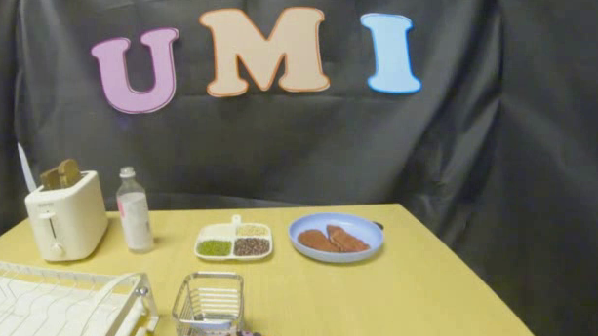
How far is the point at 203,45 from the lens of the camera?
843 millimetres

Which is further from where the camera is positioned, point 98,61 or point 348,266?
point 98,61

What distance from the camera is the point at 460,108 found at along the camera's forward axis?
91.1 cm

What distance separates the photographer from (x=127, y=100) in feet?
2.80

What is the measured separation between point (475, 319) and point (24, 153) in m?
1.38

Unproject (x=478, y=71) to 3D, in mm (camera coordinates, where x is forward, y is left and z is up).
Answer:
(891, -607, 388)

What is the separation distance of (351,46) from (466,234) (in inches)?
31.32

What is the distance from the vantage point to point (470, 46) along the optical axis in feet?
2.85

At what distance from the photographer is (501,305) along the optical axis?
0.41 m

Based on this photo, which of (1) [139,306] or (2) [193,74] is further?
(2) [193,74]

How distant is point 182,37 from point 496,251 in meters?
1.23

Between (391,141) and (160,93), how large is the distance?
0.69 metres

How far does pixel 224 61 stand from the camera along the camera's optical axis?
85.8 centimetres

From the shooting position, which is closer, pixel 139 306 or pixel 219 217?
pixel 139 306

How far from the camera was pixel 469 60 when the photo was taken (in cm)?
88.6

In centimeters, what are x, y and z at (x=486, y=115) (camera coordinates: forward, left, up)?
(90.9, -62.3, 22.3)

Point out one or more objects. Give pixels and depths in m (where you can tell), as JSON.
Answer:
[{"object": "wire dish rack", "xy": [23, 329]}, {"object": "single yellow table", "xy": [413, 321], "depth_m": 0.394}, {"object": "small bottle", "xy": [135, 210], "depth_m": 0.552}, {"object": "toaster", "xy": [66, 216], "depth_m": 0.489}, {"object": "wire basket", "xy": [208, 308]}]

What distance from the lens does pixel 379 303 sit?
441mm
